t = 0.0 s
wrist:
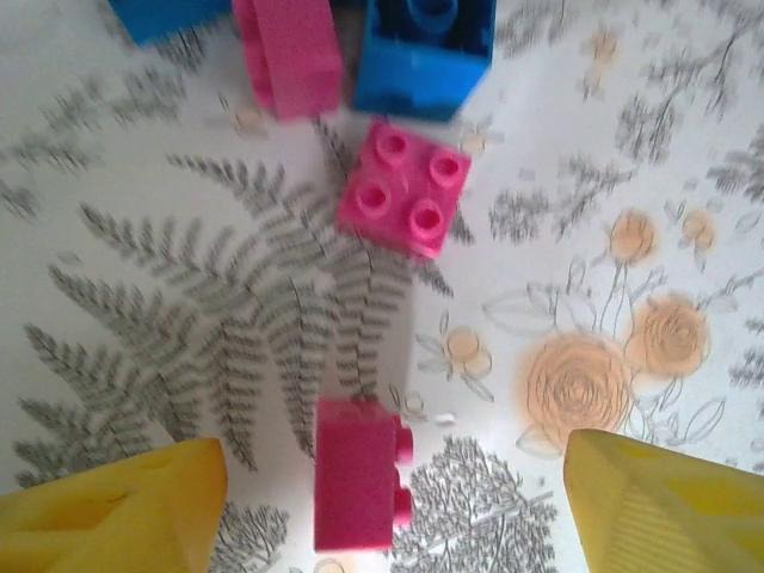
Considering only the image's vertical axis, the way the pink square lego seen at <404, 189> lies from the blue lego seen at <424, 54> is down.
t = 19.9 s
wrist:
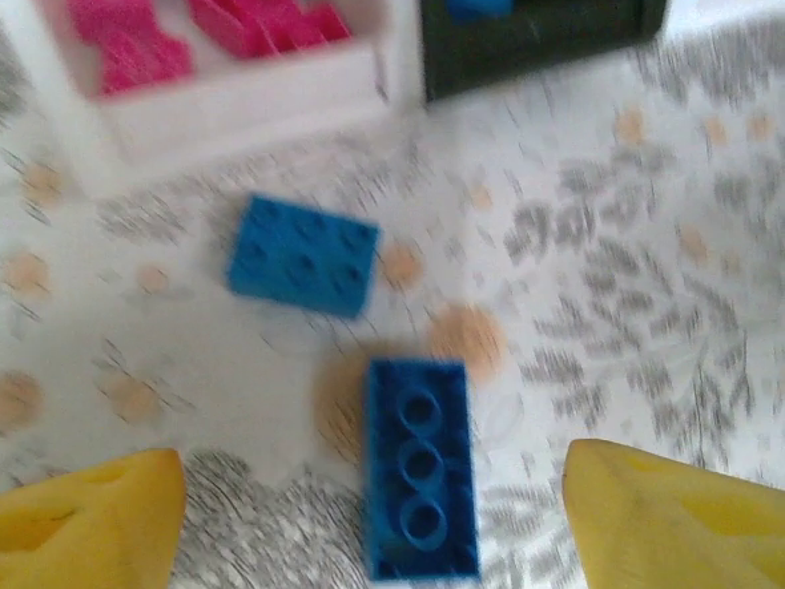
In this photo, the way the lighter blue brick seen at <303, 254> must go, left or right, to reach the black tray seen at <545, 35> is right.
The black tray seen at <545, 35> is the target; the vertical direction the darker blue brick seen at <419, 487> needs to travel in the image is up.
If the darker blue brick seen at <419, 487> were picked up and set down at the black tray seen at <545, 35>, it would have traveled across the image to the right.
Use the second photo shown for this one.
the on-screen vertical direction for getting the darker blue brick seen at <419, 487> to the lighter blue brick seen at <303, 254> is up
